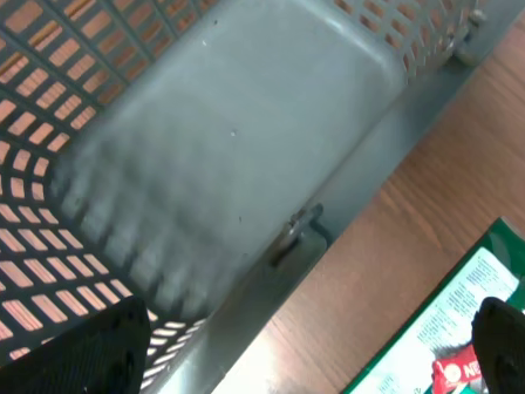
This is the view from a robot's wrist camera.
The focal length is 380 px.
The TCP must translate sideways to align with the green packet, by 208 millimeters right.
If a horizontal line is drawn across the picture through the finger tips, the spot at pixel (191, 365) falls below it.
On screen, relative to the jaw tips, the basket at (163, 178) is higher.
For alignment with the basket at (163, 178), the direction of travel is left.
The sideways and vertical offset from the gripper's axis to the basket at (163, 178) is 154 millimeters left and 101 millimeters down.
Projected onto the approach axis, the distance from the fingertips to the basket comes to 294 millimeters.
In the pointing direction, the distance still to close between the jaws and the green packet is 249 millimeters.
